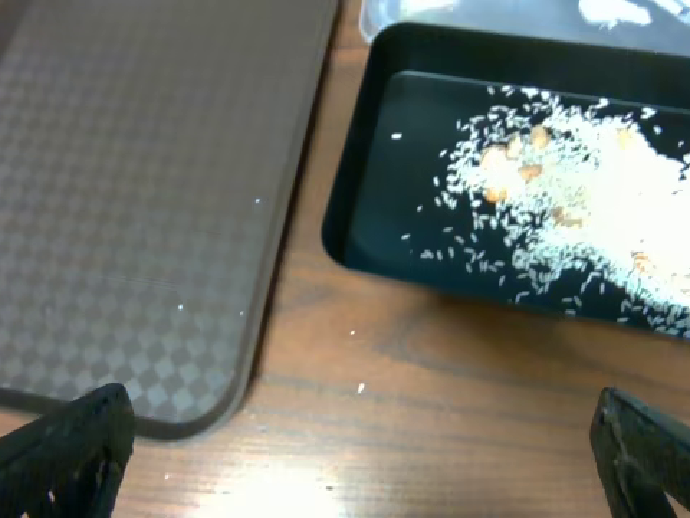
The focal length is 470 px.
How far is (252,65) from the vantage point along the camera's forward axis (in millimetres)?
375

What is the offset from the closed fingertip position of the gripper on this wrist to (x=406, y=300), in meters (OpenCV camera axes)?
(0.038, -0.007, 0.214)

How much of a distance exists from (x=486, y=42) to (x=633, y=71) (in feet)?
0.327

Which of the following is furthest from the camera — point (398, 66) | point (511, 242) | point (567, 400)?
point (398, 66)

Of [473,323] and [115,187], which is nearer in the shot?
[473,323]

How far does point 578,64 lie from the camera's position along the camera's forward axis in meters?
0.312

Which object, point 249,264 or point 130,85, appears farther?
point 130,85

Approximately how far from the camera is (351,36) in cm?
37.3

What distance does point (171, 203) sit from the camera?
34.5 cm

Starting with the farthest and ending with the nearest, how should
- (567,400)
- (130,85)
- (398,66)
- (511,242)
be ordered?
(130,85) > (398,66) > (511,242) > (567,400)

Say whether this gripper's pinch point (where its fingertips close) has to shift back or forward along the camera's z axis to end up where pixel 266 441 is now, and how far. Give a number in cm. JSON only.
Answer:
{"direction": "forward", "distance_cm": 19.8}

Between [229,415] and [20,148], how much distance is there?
10.89 inches

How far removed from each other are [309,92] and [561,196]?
7.86 inches

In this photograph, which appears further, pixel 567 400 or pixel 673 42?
pixel 673 42

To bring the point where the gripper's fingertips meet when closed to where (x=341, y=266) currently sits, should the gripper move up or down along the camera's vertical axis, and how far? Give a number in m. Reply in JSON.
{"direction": "up", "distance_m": 0.029}

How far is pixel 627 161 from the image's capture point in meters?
0.315

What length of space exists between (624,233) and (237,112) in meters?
0.291

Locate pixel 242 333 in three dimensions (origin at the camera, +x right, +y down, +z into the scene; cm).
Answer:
(-6.8, 4.9, 31.1)

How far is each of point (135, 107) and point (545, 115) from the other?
0.316 m

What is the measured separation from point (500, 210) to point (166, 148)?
0.830 ft

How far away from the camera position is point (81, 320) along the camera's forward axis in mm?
326

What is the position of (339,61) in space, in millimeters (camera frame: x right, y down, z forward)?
(-4, -156, 367)

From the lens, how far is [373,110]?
34.5 cm

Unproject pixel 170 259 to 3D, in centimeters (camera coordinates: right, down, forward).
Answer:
(-12.3, 0.0, 33.2)

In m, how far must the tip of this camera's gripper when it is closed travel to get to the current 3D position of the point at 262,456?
0.221

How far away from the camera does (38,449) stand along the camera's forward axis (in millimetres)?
72

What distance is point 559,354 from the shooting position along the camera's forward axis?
288 mm
